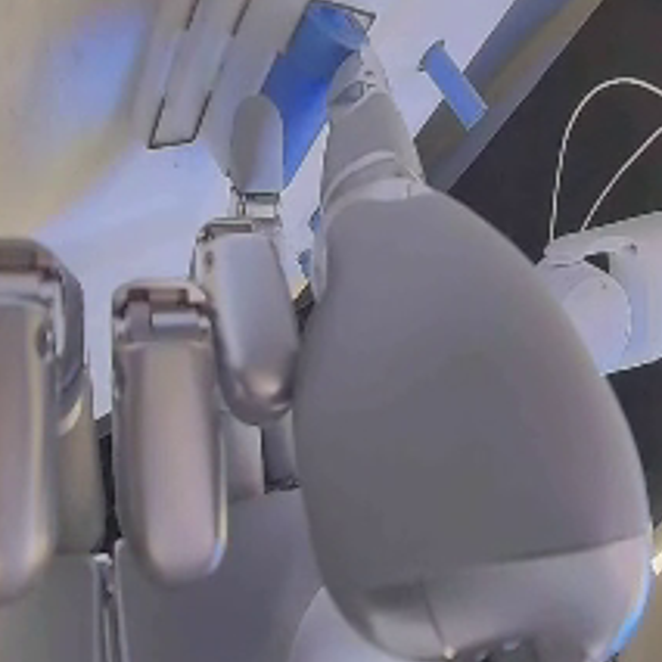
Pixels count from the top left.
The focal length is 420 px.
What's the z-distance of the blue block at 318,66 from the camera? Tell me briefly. Maybe 0.115 m.
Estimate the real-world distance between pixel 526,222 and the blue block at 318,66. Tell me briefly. Roughly 0.644 m.
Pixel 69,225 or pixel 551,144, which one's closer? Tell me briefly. Pixel 69,225 is nearer.
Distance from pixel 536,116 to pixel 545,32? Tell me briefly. It comes to 0.232 m.
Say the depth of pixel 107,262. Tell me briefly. Roughly 0.173 m.
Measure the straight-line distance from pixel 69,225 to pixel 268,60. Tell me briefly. Around 0.088 m.
